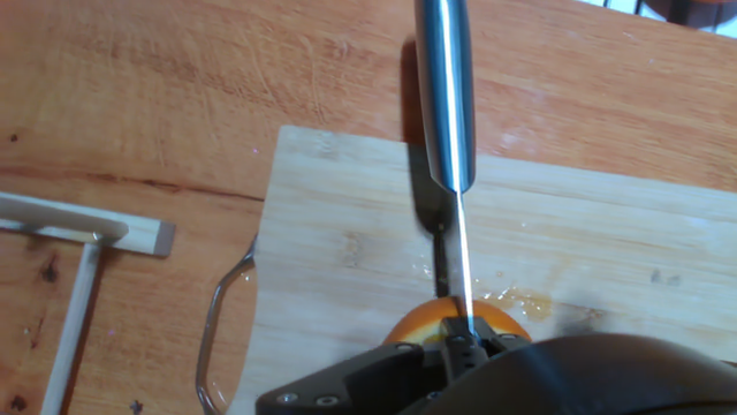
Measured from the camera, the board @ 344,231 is 28 centimeters away.
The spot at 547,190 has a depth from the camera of 28 centimeters.
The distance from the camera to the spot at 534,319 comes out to 27 centimeters.
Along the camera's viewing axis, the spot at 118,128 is 32 centimeters out.
